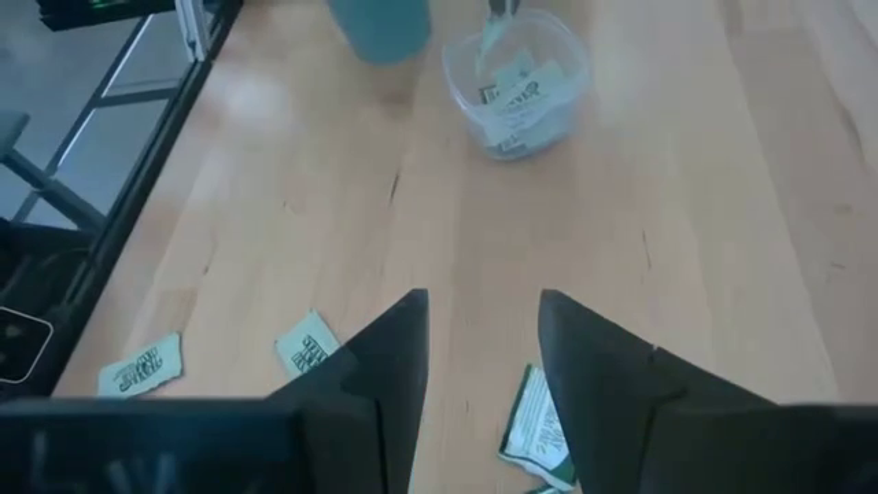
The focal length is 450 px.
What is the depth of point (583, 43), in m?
0.36
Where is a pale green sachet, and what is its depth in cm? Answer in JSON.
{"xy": [144, 371], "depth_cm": 29.6}
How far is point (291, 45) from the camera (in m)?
0.46
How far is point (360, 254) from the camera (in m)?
0.31
